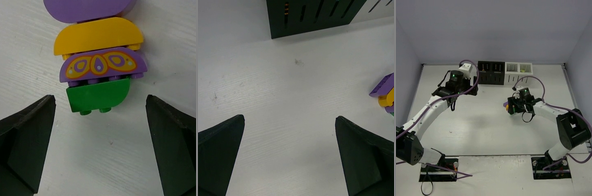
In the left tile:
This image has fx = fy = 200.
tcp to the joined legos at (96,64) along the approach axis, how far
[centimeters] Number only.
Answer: 1.3
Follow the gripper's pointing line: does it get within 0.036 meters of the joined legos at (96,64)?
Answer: yes
